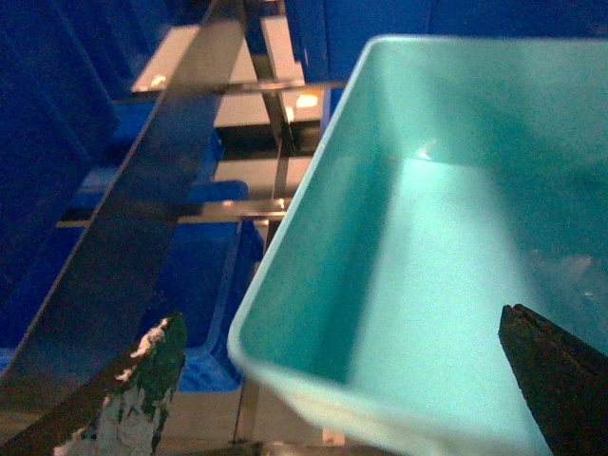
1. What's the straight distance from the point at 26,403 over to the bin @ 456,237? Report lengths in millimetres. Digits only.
292
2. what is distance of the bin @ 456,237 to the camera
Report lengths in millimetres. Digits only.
303
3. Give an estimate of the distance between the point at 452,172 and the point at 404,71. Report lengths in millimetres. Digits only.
99
